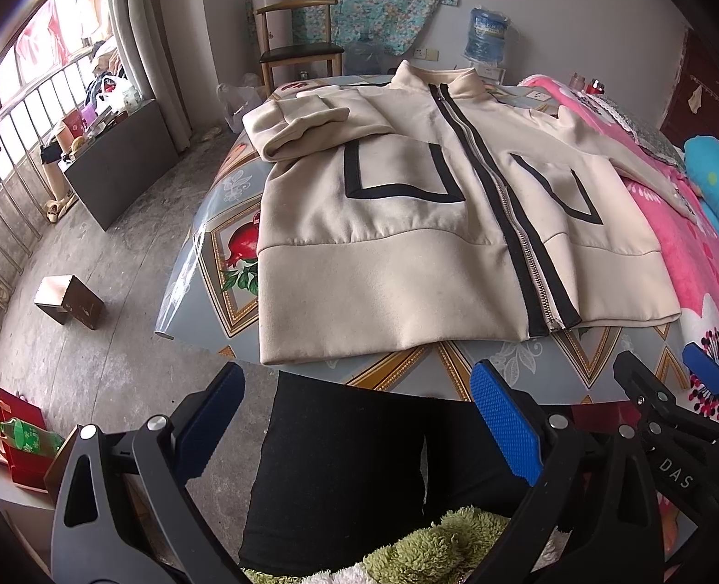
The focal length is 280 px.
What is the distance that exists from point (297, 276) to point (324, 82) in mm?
536

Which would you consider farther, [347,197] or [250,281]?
[347,197]

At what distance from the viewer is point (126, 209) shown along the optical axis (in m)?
1.00

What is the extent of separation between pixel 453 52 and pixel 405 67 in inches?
63.86

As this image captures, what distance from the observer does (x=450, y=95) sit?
43.7cm

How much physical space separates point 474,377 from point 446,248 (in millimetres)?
117

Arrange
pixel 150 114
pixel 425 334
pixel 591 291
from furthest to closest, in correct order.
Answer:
pixel 150 114, pixel 591 291, pixel 425 334

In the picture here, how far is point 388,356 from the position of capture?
0.19 m

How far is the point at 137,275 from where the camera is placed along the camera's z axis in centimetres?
80.2

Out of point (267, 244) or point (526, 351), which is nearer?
point (526, 351)

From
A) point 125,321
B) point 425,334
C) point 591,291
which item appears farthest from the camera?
point 125,321

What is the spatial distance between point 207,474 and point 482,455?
647 mm

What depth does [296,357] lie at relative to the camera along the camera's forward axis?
0.18m

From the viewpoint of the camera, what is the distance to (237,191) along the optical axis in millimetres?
282

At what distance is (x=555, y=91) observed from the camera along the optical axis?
510 millimetres

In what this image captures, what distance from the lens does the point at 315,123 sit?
0.29m

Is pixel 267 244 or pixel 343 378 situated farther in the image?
pixel 267 244

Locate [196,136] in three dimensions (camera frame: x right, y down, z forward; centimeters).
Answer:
(-97.8, -93.0, 130.3)

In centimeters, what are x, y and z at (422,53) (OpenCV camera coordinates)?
(43.5, -163.2, 139.2)

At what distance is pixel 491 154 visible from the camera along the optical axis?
12.76 inches

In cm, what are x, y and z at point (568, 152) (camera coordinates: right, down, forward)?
(35.4, -23.4, 33.7)

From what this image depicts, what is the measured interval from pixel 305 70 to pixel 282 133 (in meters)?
1.80

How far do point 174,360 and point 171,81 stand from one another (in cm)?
146.8
